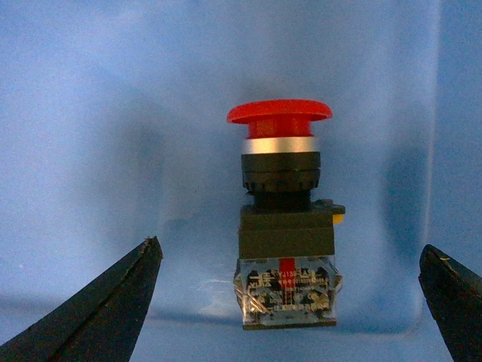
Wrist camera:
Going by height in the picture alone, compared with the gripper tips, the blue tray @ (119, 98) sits higher.
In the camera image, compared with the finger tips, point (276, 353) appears lower.
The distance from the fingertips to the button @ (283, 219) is 8 millimetres.
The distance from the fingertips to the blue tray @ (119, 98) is 96 millimetres.
